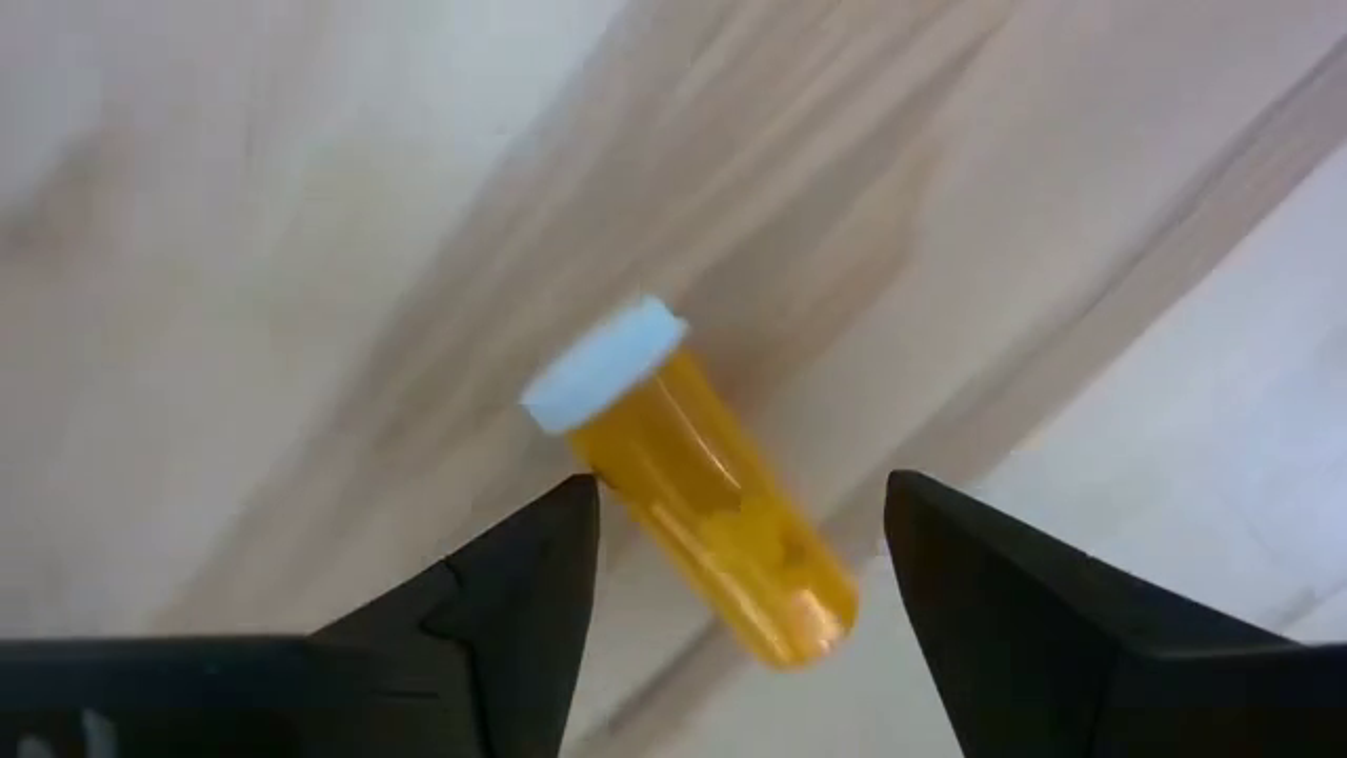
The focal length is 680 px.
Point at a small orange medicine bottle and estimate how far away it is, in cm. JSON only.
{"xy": [619, 396], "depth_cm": 10.8}
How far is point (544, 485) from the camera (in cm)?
12.6
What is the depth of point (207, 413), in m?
0.121
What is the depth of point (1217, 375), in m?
0.128
